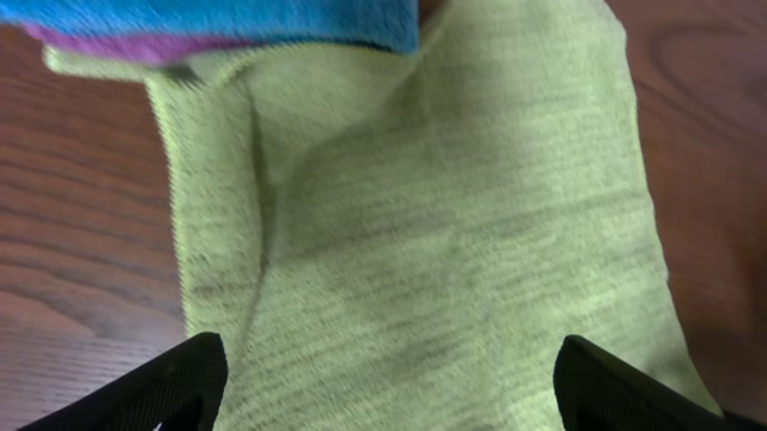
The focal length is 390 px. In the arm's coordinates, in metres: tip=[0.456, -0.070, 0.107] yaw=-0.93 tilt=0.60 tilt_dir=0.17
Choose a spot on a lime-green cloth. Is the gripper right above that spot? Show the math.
Lime-green cloth: pixel (414, 223)
Going straight down, the gripper lands at: (320, 294)
Error right in the image ≈ 0.051 m
Error up in the image ≈ 0.039 m
Image right, in the arm's axes = (cos(yaw), sin(yaw)) = (cos(-0.93), sin(-0.93)) = (0.598, -0.802)
Image up, in the arm's axes = (-sin(yaw), cos(yaw)) = (0.802, 0.598)
Move = error right × image right + error up × image up = 0.051 × (0.598, -0.802) + 0.039 × (0.802, 0.598) = (0.062, -0.018) m
Target = tip + move = (0.456, -0.070) + (0.062, -0.018) = (0.518, -0.088) m
Length of the move = √(0.062² + (-0.018)²) = 0.065 m
Lined up (within 0.02 m)? 0.065 ≥ 0.02, so no
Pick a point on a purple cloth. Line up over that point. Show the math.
Purple cloth: pixel (148, 48)
Going straight down, the gripper lands at: (320, 294)
Error right in the image ≈ -0.076 m
Error up in the image ≈ 0.105 m
Image right, in the arm's axes = (cos(yaw), sin(yaw)) = (cos(-0.93), sin(-0.93)) = (0.598, -0.802)
Image up, in the arm's axes = (-sin(yaw), cos(yaw)) = (0.802, 0.598)
Move = error right × image right + error up × image up = -0.076 × (0.598, -0.802) + 0.105 × (0.802, 0.598) = (0.039, 0.124) m
Target = tip + move = (0.456, -0.070) + (0.039, 0.124) = (0.495, 0.054) m
Length of the move = √(0.039² + 0.124²) = 0.130 m
Already lined up (within 0.02 m)? 0.130 ≥ 0.02, so no
